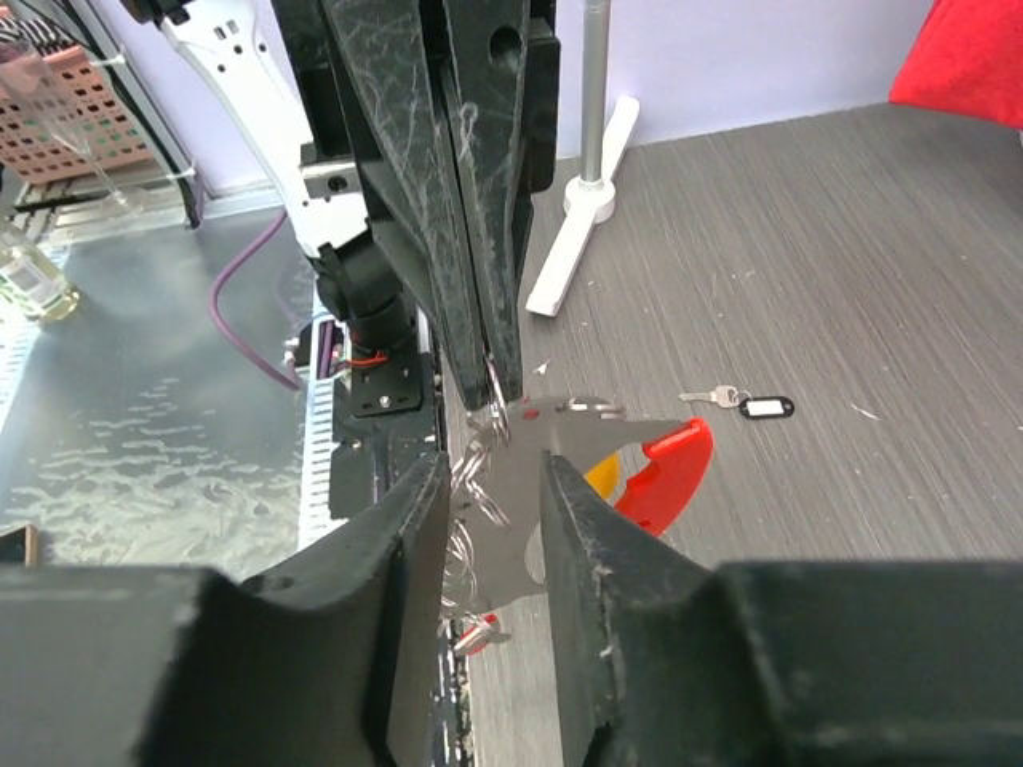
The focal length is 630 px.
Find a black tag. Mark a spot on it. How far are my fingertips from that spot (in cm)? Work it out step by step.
Where the fingertips would meet: pixel (493, 466), depth: about 14.9 cm
Black tag: pixel (758, 408), depth: about 56.3 cm
Ahead = object depth - fingertip depth = 56.3 - 14.9 = 41.4 cm
Right of the fingertips: about 23.2 cm
Down from the fingertips: about -0.2 cm
Total distance = sqrt(ahead^2 + right^2 + down^2) = sqrt(41.4^2 + 23.2^2 + (-0.2)^2) = 47.5 cm
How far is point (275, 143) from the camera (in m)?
0.48
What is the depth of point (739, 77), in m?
0.79
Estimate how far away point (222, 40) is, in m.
0.45
